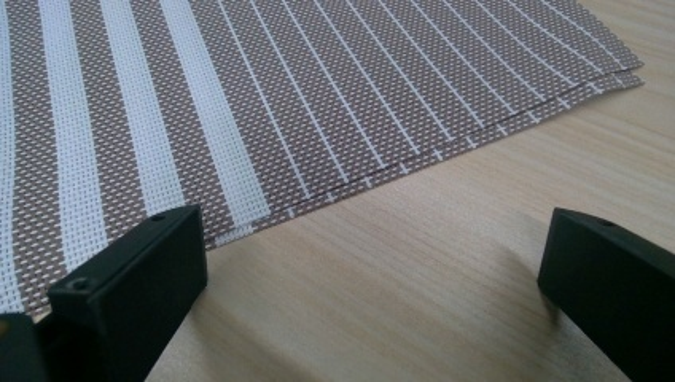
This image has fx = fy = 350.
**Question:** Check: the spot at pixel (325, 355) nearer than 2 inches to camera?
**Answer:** No

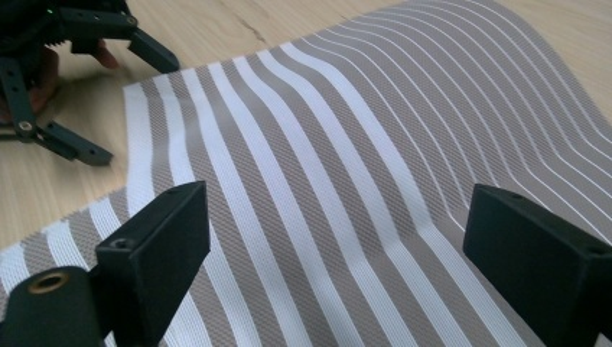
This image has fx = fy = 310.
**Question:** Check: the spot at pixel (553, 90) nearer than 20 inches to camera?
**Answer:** Yes

